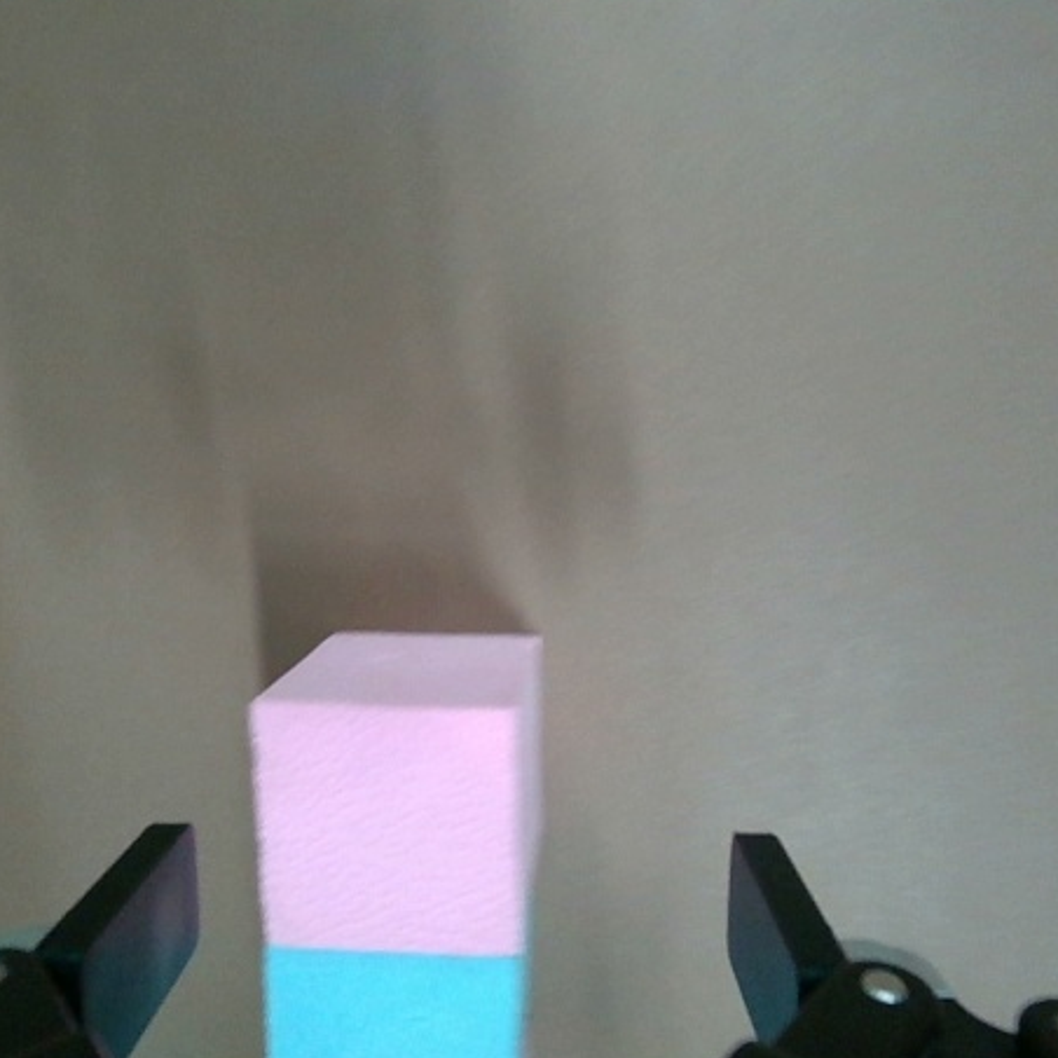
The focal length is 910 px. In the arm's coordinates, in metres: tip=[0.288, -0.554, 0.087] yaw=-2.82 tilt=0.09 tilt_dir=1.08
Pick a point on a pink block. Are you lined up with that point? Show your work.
Pink block: pixel (399, 747)
Going straight down, the gripper lands at: (486, 795)
Offset right in the image ≈ -0.019 m
Offset up in the image ≈ 0.012 m
Image right, in the arm's axes = (cos(yaw), sin(yaw)) = (cos(-2.82), sin(-2.82)) = (-0.949, -0.316)
Image up, in the arm's axes = (-sin(yaw), cos(yaw)) = (0.316, -0.949)
Move = offset right × image right + offset up × image up = -0.019 × (-0.949, -0.316) + 0.012 × (0.316, -0.949) = (0.022, -0.005) m
New position = tip + move = (0.288, -0.554) + (0.022, -0.005) = (0.310, -0.559) m
Distance to move = √(0.022² + (-0.005)²) = 0.023 m
Lined up (within 0.02 m)? 0.023 ≥ 0.02, so no
